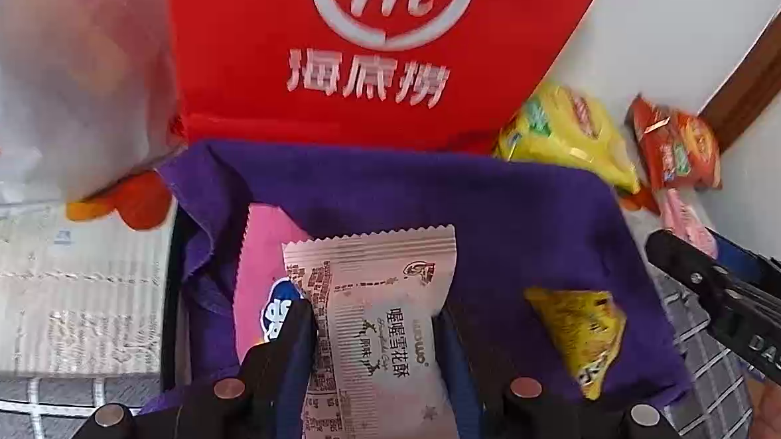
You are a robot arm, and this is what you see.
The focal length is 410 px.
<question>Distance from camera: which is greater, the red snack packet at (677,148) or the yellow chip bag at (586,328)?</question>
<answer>the red snack packet</answer>
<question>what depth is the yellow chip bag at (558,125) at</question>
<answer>approximately 33.3 cm</answer>
